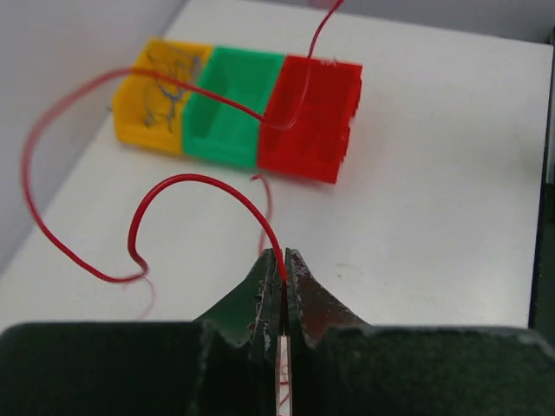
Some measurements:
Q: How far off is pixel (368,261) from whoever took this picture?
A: 50.1 centimetres
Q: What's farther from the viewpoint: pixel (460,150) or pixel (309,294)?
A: pixel (460,150)
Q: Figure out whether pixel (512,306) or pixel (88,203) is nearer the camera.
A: pixel (512,306)
